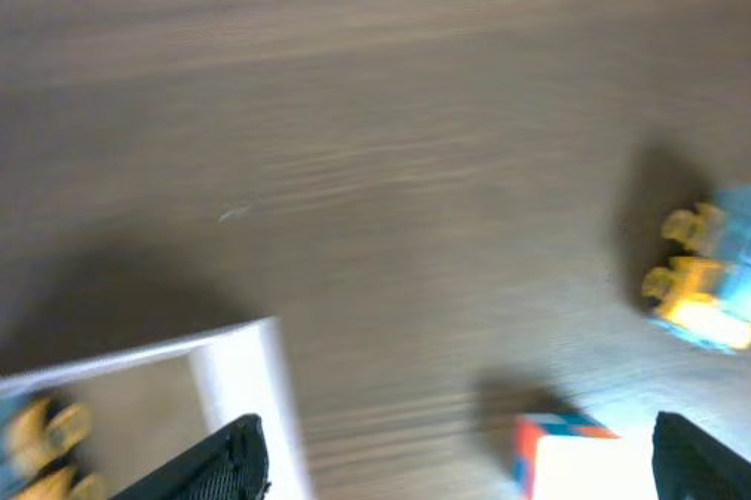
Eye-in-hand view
Operator: Can you tell me if the coloured cube at (572, 460) is right or left of the container at (258, 387) in this shot?
Robot: right
Operator: Does forward motion of 40 centimetres put the gripper's fingertips on the near side of the point level with the container at (258, 387)? Yes or no?
Robot: no
